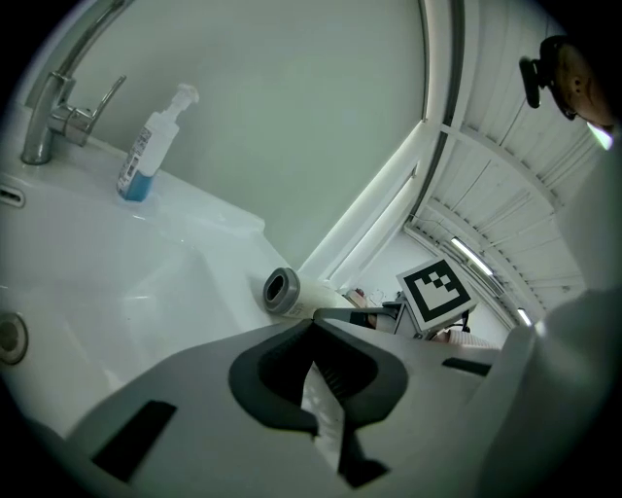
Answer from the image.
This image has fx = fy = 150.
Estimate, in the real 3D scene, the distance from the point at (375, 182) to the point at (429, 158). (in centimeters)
It comes to 115.7 centimeters.
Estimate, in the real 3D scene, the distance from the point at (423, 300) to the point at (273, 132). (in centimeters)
It comes to 56.1 centimeters.
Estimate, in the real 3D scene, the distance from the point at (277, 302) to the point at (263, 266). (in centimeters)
It comes to 13.2 centimeters.
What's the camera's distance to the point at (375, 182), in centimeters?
The depth is 107.1 centimeters.
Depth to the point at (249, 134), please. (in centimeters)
I'd say 35.3 centimeters.
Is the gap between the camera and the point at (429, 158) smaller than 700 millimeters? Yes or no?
No
